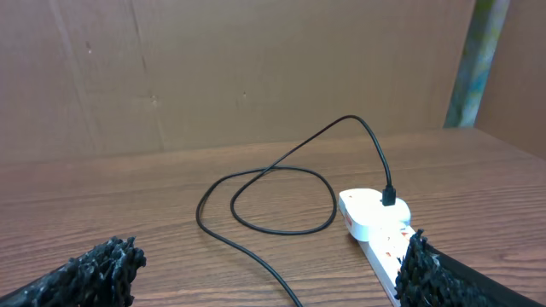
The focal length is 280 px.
Prompt: tcp to the white adapter seen at <376, 222> along the approach axis, how far
(in cm) Leave out the unit.
Response: 17.2

Prompt: Which way must you shift to be aligned with the white adapter seen at <376, 222>: left or right?
Response: right

